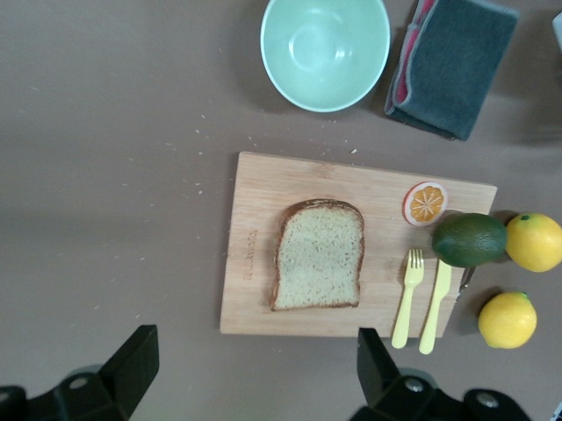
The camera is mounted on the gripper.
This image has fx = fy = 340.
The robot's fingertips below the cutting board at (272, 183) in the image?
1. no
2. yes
2.
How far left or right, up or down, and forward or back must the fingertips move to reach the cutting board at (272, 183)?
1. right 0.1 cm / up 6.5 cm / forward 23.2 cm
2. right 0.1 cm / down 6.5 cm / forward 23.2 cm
1.
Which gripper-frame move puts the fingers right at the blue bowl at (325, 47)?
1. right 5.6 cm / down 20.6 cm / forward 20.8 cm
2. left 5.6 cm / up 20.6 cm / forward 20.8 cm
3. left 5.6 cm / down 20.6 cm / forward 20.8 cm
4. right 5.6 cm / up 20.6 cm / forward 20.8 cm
4.
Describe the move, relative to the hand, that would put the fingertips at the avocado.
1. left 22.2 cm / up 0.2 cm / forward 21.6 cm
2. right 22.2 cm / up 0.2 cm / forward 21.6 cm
2.
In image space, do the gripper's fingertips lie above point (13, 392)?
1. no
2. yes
2.
